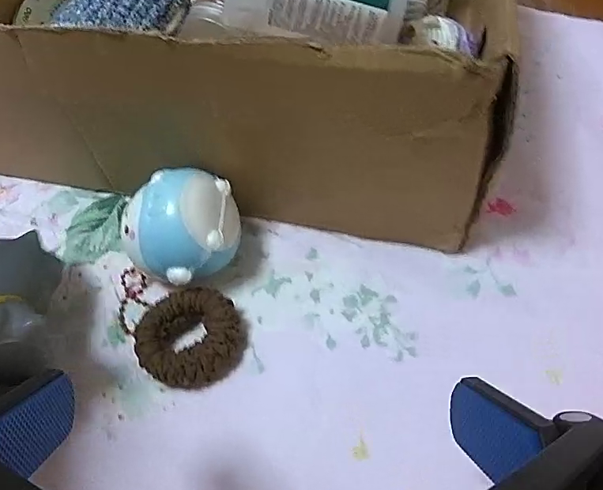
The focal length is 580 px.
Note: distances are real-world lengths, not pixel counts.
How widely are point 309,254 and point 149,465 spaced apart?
0.109m

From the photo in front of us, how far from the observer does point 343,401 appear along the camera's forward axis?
21.3 centimetres

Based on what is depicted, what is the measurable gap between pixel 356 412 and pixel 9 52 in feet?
0.635

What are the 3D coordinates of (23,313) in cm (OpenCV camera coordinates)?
(-9.8, 2.5, 19.2)

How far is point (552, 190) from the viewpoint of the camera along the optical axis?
264 millimetres

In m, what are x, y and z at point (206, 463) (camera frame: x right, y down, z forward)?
(-0.034, 0.079, 0.202)

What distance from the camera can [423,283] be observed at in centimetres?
23.9

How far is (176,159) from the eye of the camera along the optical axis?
0.238 meters

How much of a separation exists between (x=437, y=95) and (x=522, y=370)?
0.362 ft

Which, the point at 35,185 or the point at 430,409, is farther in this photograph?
the point at 35,185

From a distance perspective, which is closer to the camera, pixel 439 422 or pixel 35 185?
pixel 439 422

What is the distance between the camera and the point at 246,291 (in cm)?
24.3

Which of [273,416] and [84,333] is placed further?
[84,333]

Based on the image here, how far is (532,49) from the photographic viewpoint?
0.328 meters

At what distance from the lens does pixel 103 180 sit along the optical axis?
0.270 meters

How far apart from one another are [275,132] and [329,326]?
7.8 centimetres

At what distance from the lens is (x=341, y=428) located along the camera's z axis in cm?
20.7

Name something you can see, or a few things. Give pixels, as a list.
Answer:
- brown fuzzy hair tie ring [189, 340]
- small red-and-white bead chain [133, 293]
